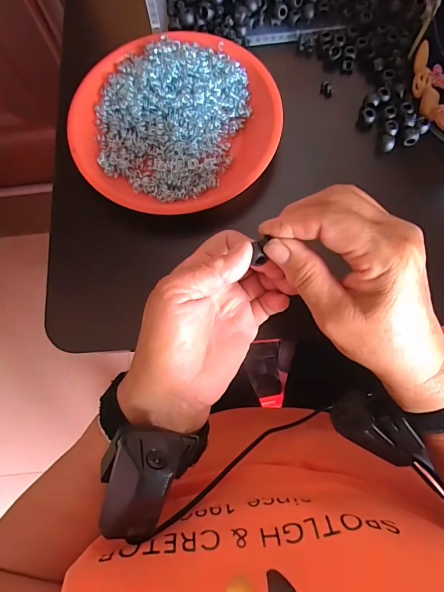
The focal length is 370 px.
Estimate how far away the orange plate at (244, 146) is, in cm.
34.7
